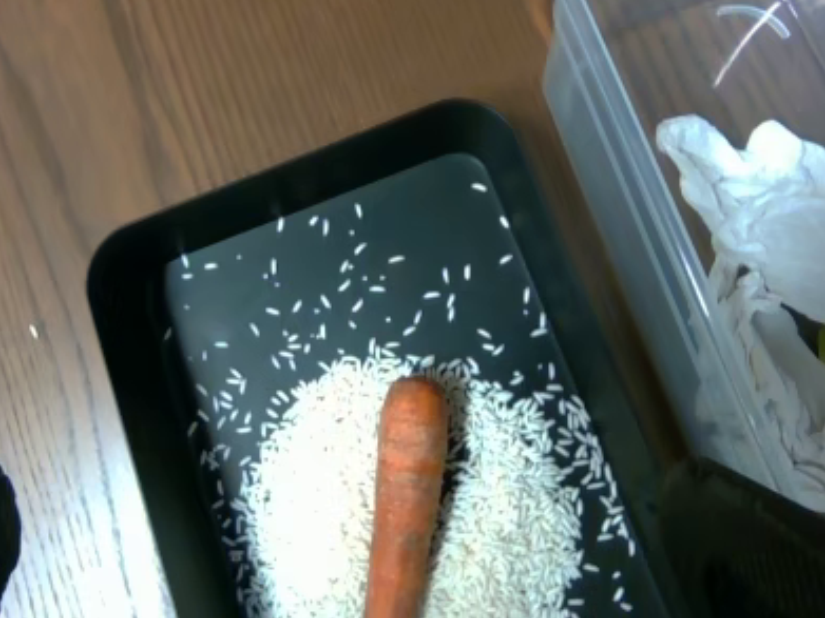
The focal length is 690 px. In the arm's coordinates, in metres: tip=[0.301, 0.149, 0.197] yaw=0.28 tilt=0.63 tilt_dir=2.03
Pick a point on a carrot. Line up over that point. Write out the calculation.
Carrot: pixel (414, 427)
Spot straight below the gripper: (385, 416)
Offset right in the image: about 0.012 m
Offset up in the image: about -0.003 m
Image right, in the arm's axes = (cos(yaw), sin(yaw)) = (cos(0.28), sin(0.28)) = (0.961, 0.276)
Image up, in the arm's axes = (-sin(yaw), cos(yaw)) = (-0.276, 0.961)
Move = offset right * image right + offset up * image up = 0.012 * (0.961, 0.276) + (-0.003) * (-0.276, 0.961) = (0.012, 0.000) m
New position = tip + move = (0.301, 0.149) + (0.012, 0.000) = (0.313, 0.149) m
Distance to move = sqrt(0.012^2 + 0.000^2) = 0.012 m
Lined up to begin with (within 0.02 m)? 0.012 < 0.02, so yes
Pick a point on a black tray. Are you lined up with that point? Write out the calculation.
Black tray: pixel (404, 169)
Spot straight below the gripper: (385, 416)
Offset right in the image: about 0.007 m
Offset up in the image: about 0.107 m
Image right, in the arm's axes = (cos(yaw), sin(yaw)) = (cos(0.28), sin(0.28)) = (0.961, 0.276)
Image up, in the arm's axes = (-sin(yaw), cos(yaw)) = (-0.276, 0.961)
Move = offset right * image right + offset up * image up = 0.007 * (0.961, 0.276) + 0.107 * (-0.276, 0.961) = (-0.023, 0.105) m
New position = tip + move = (0.301, 0.149) + (-0.023, 0.105) = (0.278, 0.254) m
Distance to move = sqrt((-0.023)^2 + 0.105^2) = 0.107 m
Lined up (within 0.02 m)? 0.107 >= 0.02, so no
